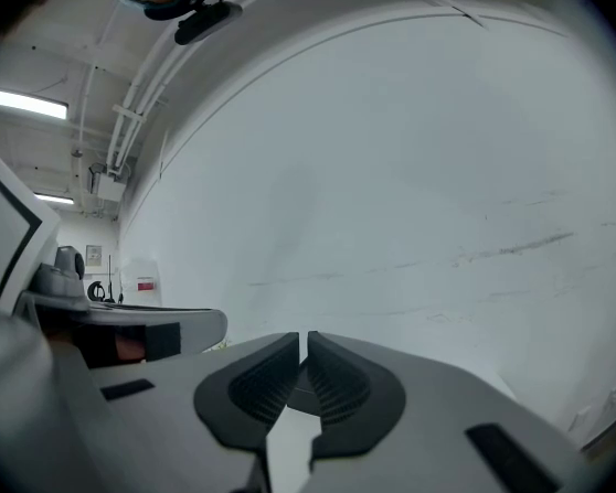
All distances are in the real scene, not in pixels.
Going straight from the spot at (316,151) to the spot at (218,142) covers 68.3 cm.
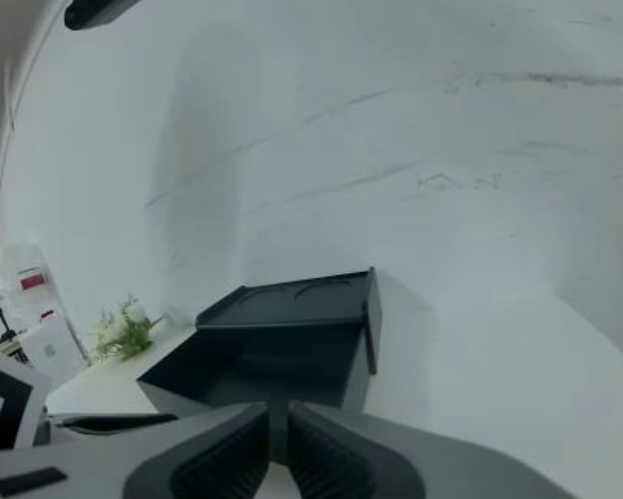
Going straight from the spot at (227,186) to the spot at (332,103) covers 22.2 cm.
